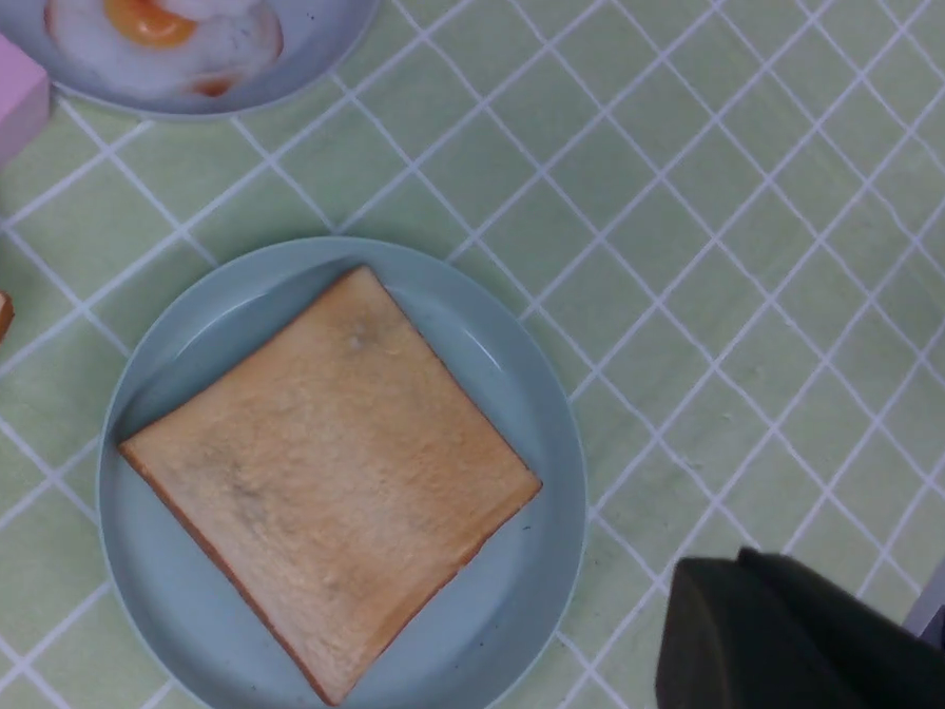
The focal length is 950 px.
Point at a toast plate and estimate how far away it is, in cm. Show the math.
Pixel: (471, 642)
Edges: (97, 494), (584, 494)
Size in the image = 584 - 97 = 487 px
Physical size: about 18.4 cm
Depth = focal length * physical size / size in the image = 950 * 18.4 / 487 = 35.9 cm
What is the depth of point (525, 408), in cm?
38.7
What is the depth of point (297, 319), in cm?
34.8
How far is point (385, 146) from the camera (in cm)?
40.0
